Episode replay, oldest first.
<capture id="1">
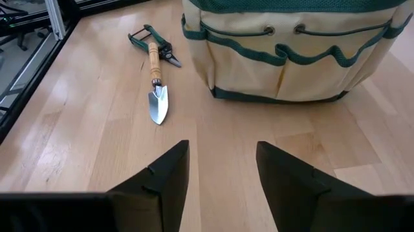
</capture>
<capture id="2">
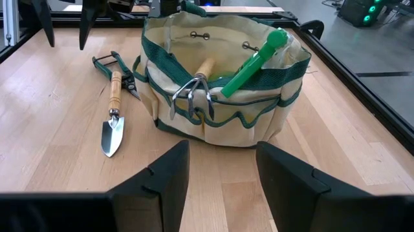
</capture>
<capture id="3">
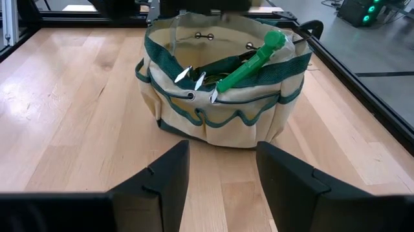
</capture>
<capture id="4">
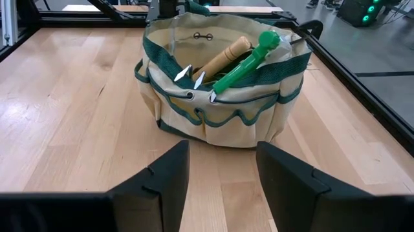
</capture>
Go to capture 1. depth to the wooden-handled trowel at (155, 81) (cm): 33
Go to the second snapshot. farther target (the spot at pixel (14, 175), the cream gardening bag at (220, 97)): spot at pixel (14, 175)
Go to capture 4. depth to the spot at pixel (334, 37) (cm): 267
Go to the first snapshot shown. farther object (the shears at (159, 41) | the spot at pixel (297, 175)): shears at (159, 41)
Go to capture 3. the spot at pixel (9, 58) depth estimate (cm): 45
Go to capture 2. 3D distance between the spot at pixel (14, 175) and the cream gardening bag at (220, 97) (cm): 27
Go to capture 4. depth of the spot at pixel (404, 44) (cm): 261
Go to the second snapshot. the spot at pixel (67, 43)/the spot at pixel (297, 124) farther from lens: spot at pixel (67, 43)
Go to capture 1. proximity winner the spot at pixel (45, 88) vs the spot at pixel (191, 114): spot at pixel (191, 114)
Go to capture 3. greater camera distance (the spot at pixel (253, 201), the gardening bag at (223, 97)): spot at pixel (253, 201)
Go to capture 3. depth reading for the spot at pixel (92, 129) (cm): 31
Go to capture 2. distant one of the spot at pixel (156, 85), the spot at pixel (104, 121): spot at pixel (104, 121)
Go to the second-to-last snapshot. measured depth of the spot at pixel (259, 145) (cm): 10
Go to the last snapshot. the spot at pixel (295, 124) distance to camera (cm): 34
